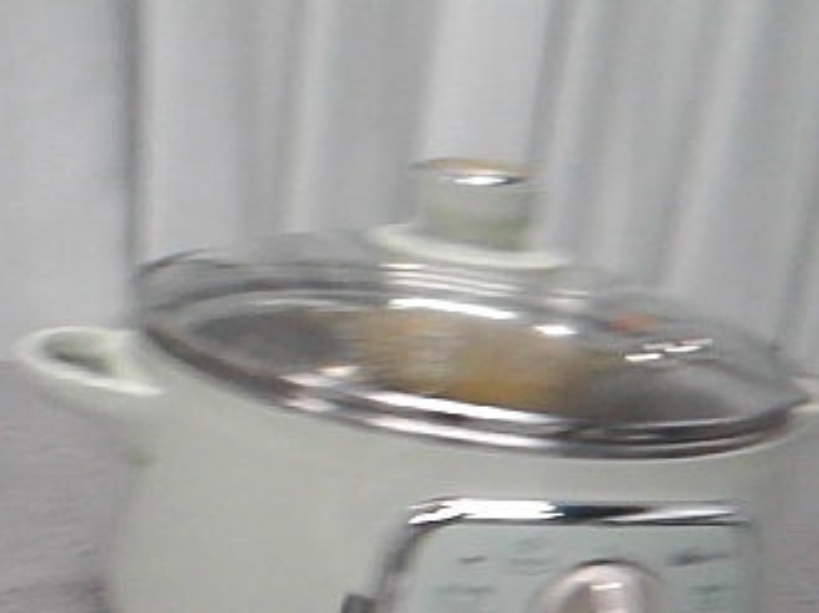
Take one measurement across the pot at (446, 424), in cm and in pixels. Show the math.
True size: about 25.3 cm
Edge pixels: (32, 334), (758, 572)
Apparent size = sqrt((758 - 32)^2 + (572 - 334)^2) = 764 px
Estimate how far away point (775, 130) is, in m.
0.929
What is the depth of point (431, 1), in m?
0.798
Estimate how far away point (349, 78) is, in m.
0.800
